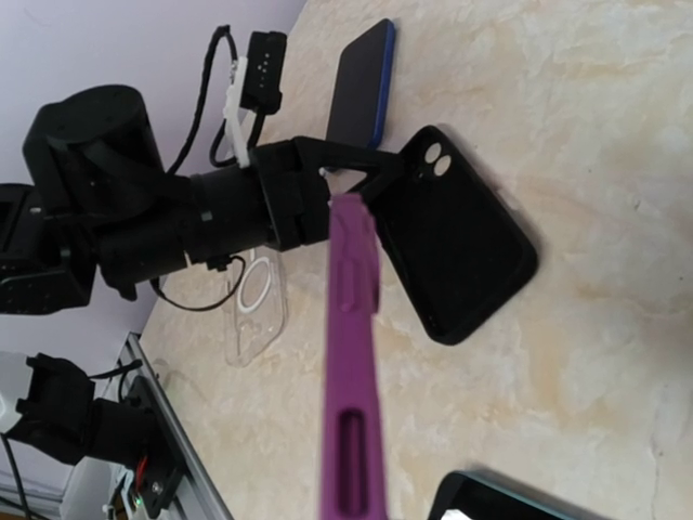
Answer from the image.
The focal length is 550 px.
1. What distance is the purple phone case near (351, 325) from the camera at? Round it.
~0.09 meters
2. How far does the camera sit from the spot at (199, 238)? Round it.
~0.33 meters
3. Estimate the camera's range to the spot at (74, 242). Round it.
~0.31 meters
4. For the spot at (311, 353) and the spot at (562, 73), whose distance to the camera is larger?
the spot at (311, 353)
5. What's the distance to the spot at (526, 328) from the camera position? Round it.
~0.27 meters
